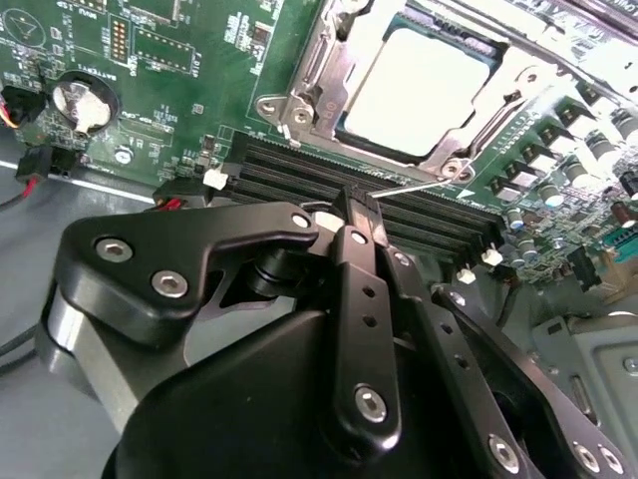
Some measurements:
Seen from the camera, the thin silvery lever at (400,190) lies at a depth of 182 mm.
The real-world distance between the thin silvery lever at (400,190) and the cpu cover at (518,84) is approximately 64 mm.
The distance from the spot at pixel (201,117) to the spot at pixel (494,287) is 195 mm.
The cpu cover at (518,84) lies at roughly 139 mm from the camera.
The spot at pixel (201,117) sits 158 mm from the camera.
